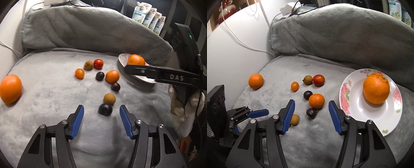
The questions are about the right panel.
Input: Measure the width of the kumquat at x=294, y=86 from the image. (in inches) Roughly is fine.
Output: Best guess: 1 inch.
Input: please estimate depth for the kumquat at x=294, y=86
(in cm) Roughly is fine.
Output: 23 centimetres from the camera.
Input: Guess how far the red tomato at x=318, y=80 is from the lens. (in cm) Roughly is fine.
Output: Looks like 21 centimetres.
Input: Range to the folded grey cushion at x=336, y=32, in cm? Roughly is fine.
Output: Roughly 18 centimetres from the viewpoint.
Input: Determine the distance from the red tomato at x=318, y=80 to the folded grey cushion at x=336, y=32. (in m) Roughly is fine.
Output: Approximately 0.14 metres.
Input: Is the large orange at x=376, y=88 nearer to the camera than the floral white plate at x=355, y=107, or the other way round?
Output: The large orange.
